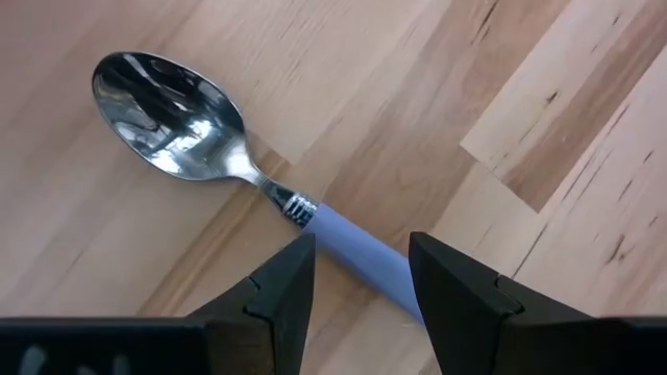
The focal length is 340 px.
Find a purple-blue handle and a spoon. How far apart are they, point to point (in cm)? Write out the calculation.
Purple-blue handle: pixel (376, 261), depth ≈ 12.3 cm
Spoon: pixel (170, 114), depth ≈ 11.3 cm
Offset across the image ≈ 8.8 cm
Depth offset = 12.3 − 11.3 = 1.0 cm
Total distance = √(offset across the image² + depth offset²) = √(8.8² + 1.0²) = 8.9 cm
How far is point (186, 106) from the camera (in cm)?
11.3
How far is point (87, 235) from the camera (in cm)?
11.7
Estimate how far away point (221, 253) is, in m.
0.123
